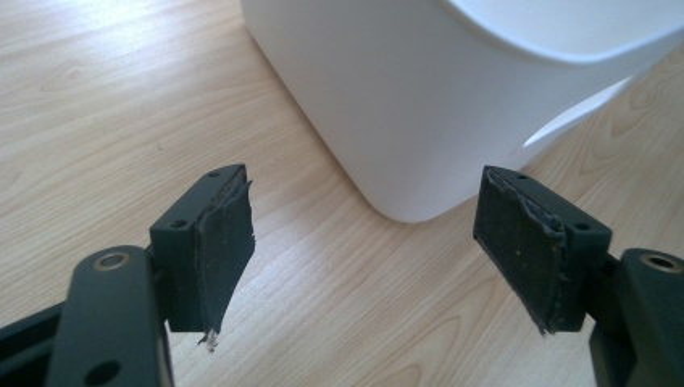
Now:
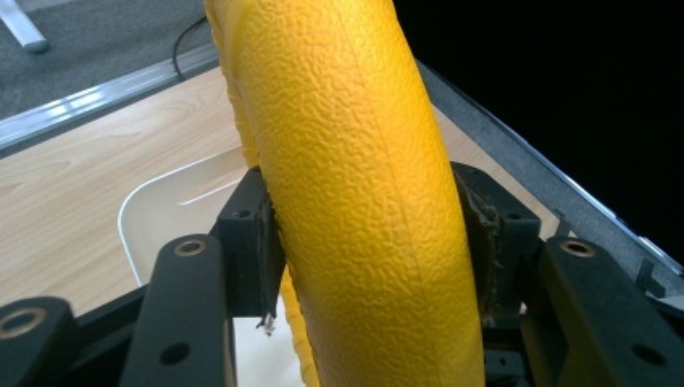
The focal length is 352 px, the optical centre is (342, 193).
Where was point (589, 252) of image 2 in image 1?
on the gripper
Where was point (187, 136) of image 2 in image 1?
out of view
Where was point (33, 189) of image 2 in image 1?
out of view
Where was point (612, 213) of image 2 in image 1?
out of view
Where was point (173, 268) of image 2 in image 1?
on the gripper
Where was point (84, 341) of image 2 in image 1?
on the gripper
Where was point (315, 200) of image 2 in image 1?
out of view
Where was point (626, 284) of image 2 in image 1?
on the gripper
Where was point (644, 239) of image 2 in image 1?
out of view
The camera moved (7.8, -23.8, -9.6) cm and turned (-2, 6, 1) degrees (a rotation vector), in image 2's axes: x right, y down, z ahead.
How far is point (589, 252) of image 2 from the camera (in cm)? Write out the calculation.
In image 1: it moves with the camera, so can't triangulate
Depth ≈ 7.3 cm
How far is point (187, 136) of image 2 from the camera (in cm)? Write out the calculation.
In image 1: out of view, so can't triangulate
Depth ≈ 47.2 cm
